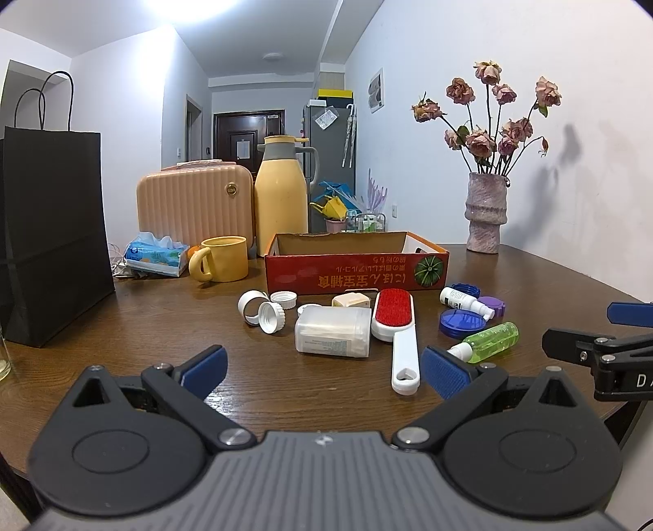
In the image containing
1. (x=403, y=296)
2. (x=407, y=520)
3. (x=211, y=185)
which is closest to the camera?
(x=407, y=520)

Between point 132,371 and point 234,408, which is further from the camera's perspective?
point 132,371

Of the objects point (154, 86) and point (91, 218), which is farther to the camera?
point (154, 86)

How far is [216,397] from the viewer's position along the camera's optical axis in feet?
0.858

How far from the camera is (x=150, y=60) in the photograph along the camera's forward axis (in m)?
2.106

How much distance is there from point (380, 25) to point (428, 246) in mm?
2471

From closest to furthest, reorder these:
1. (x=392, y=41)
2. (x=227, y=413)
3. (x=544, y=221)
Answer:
(x=227, y=413) → (x=544, y=221) → (x=392, y=41)

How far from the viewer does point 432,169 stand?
1.558 metres

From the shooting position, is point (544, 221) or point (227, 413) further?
point (544, 221)

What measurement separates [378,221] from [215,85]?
144.76 inches

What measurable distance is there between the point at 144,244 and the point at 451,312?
24.27 inches

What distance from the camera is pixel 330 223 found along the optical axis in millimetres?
3022

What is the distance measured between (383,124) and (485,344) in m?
2.328

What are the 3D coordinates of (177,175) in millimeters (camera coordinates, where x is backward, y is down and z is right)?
(-648, -234, -357)

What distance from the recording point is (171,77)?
7.851 feet

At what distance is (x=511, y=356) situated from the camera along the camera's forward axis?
0.312 meters

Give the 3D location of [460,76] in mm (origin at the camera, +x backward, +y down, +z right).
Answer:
(-1116, -923, 636)

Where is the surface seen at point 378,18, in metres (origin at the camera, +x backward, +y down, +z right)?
(-1.958, -2.236, 0.463)

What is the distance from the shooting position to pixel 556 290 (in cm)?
51.4

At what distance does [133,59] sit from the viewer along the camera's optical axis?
6.736ft

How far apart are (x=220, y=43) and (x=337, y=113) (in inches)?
68.65

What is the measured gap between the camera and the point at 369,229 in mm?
2224

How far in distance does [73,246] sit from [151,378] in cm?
48.8
